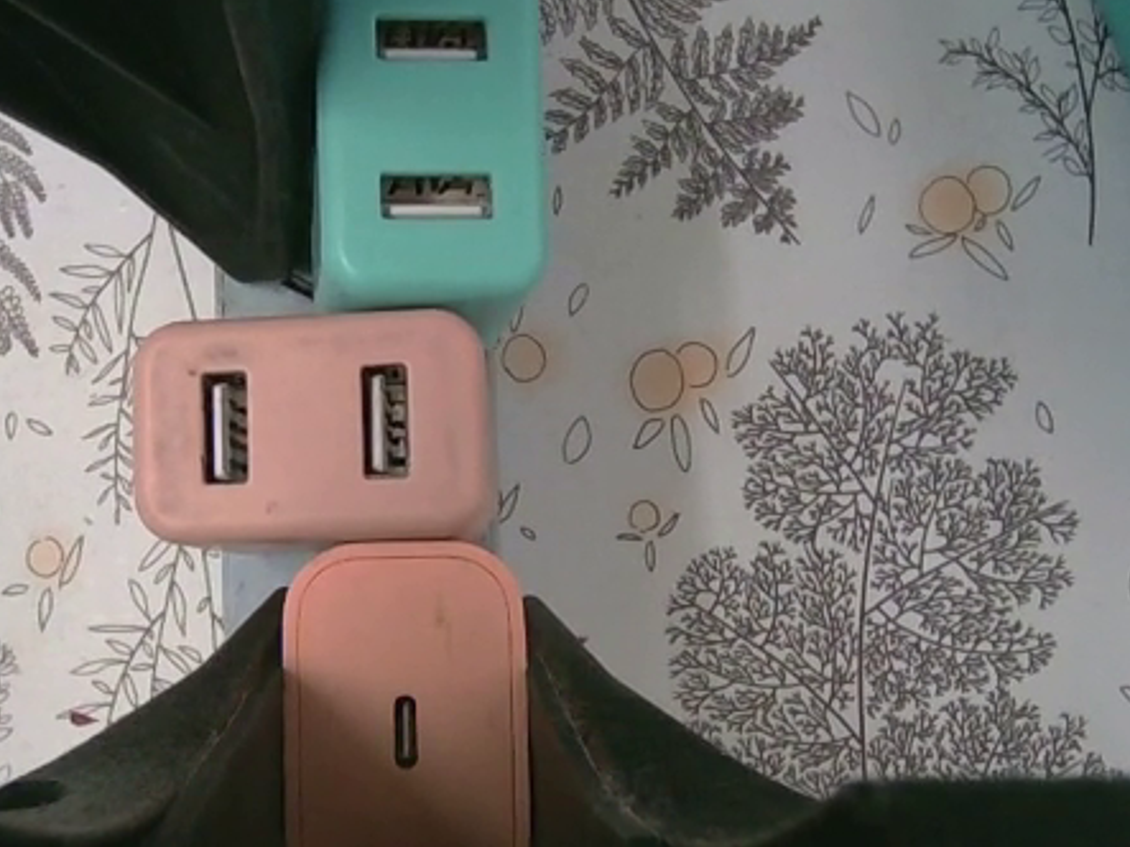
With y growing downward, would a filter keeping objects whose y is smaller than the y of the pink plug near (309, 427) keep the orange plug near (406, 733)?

No.

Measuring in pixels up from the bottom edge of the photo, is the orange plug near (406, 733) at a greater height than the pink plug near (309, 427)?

No.

